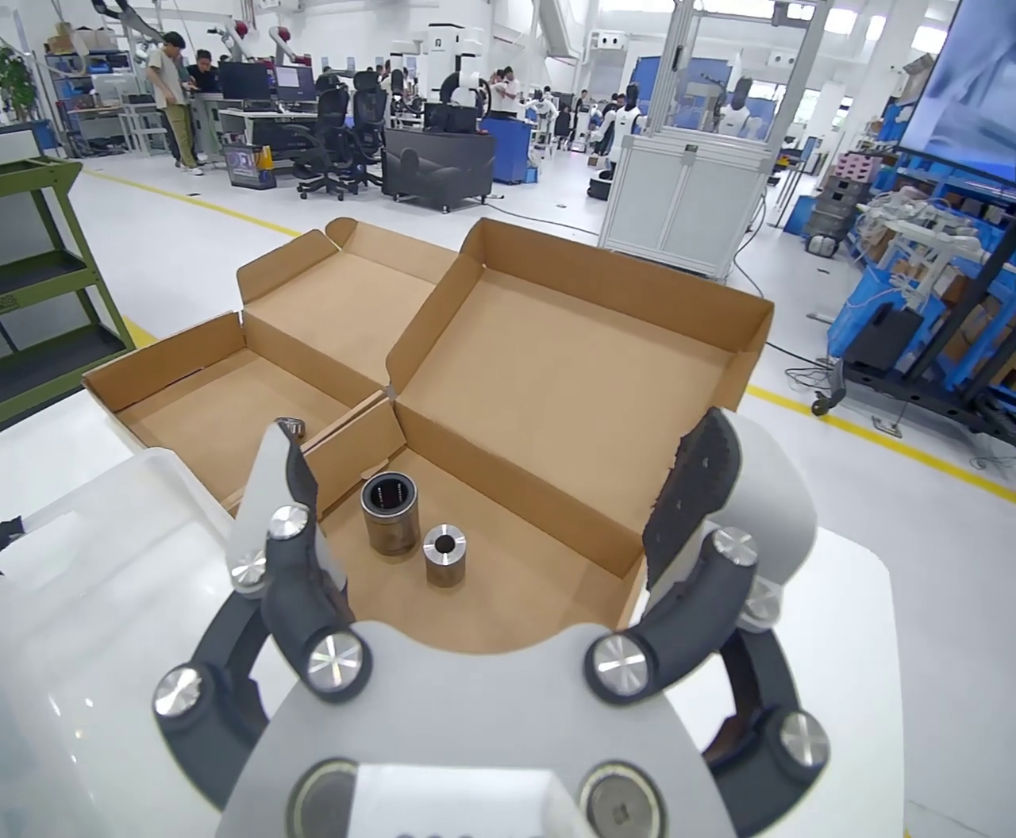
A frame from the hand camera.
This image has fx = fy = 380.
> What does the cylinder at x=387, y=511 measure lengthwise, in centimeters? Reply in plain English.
End to end, the cylinder at x=387, y=511 spans about 8.3 centimetres.
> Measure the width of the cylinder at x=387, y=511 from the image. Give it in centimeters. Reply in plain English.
In reality, the cylinder at x=387, y=511 is 4.7 centimetres wide.
